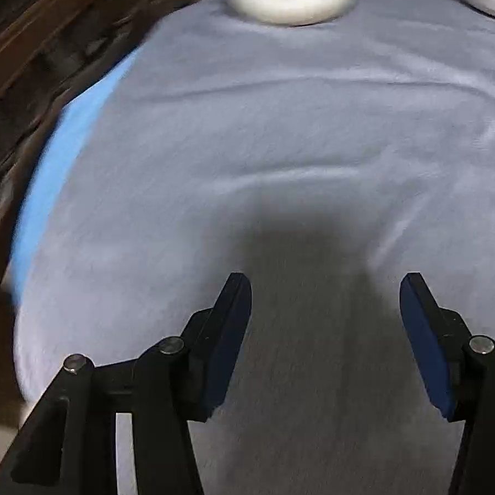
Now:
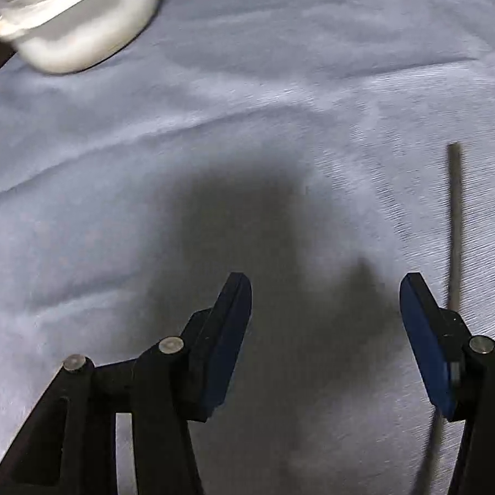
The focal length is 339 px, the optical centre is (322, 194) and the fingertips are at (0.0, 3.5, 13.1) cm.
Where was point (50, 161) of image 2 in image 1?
[263, 77]
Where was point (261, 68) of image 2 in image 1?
[447, 60]
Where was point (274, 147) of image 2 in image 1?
[465, 108]
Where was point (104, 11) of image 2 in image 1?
out of view
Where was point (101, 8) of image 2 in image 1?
out of view
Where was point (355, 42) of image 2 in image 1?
out of view
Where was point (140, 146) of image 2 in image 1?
[361, 83]
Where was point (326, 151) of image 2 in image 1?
out of view
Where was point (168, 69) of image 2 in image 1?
[373, 43]
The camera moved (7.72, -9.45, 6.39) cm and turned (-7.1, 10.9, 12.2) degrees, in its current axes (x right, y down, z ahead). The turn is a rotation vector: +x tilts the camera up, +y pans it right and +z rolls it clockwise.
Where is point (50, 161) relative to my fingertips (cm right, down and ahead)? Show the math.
Match in image 1: (263, 77)
Lens distortion: large, but it has little effect on this depth
Without the rotation = (263, 77) rotated by (7.1, -10.9, -12.2) degrees = (157, 43)
Shift in y = 43 - 161 = -118 px
Pixels from centre = 43 - 194 = -151 px
Depth = (focal length · move down - pixels from centre · move ahead) / shift = (339 · (-9.45) - (-151) · 6.39) / (-118) = (-3203.55 - (-964.89)) / (-118) = -2238.66 / (-118) = 19.0 cm
Right of the camera ≈ -20.2 cm
Down from the camera ≈ -2.4 cm
Offset = (right, down, depth) - fingertips = (-20.2, -2.4, 19.0) - (0.0, 3.5, 13.1) = (-20.2, -5.9, 5.9) cm
Between the fingers? no
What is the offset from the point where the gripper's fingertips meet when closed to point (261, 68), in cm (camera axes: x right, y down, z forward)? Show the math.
Match in image 1: (447, 60)
Lens distortion: too large to triangulate
Estimated depth ≈ 23.2 cm
Right of the camera ≈ -4.5 cm
Down from the camera ≈ -9.2 cm
Offset = (right, down, depth) - fingertips = (-4.5, -9.2, 23.2) - (0.0, 3.5, 13.1) = (-4.5, -12.7, 10.1) cm
Between the fingers? no
